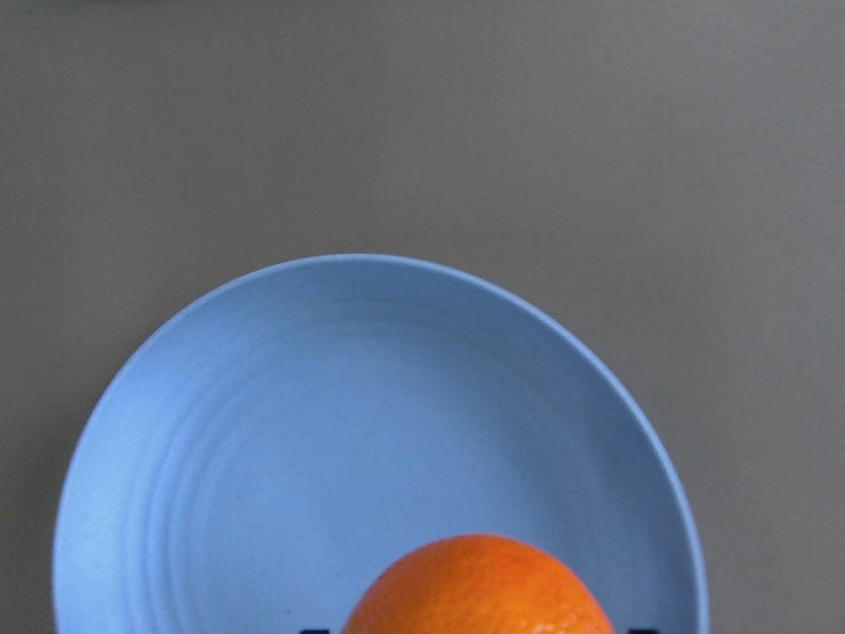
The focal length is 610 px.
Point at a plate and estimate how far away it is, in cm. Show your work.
Pixel: (338, 412)
Edge pixels: (78, 444), (659, 444)
Apparent span = 659 - 78 = 581 px
True span ≈ 20.5 cm
Distance from the camera = focal length · true span / apparent span = 610 · 20.5 / 581 = 21.5 cm
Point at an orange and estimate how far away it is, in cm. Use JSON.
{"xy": [468, 584], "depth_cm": 12.6}
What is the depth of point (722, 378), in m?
0.22
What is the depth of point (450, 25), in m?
0.24
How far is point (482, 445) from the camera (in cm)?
22.6
